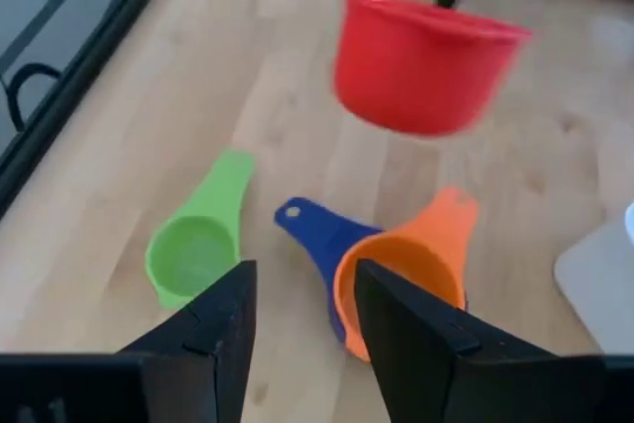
Input: what correction lines the end effector up with the red cup located at (426, 54)? horizontal and vertical
A. left: 5.4 cm; down: 6.5 cm
B. right: 5.4 cm; up: 6.5 cm
C. right: 5.4 cm; down: 6.5 cm
D. left: 5.4 cm; up: 6.5 cm
Output: B.
Input: Looking at this frame, how far are the fingertips from the orange measuring cup located at (418, 248)?
A. 25.4 cm
B. 16.5 cm
Output: B.
Input: how much distance between gripper fingers and the green cup located at (194, 244)
A. 5.7 cm
B. 8.7 cm
C. 20.1 cm
D. 13.2 cm
Output: C.
Input: Approach-axis distance from fingertips to the red cup located at (426, 54), please.
A. 3.6 cm
B. 7.5 cm
C. 1.7 cm
Output: B.
